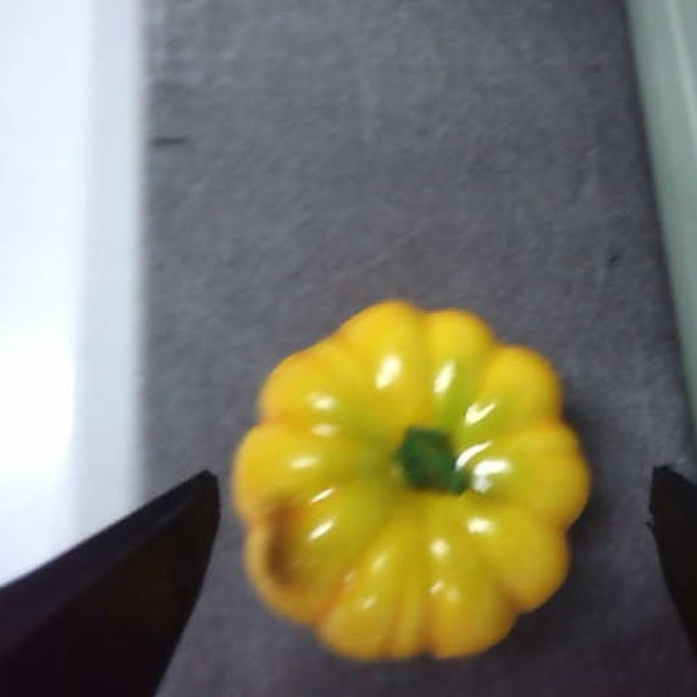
How much further along its pointing direction must the tool tip go to reach the level of the pumpkin at pixel 410,476? (in centimeters) Answer: 1.8 centimetres
Is the pumpkin at pixel 410,476 within 2 centimetres of the gripper's line of approach? (yes/no) Answer: yes
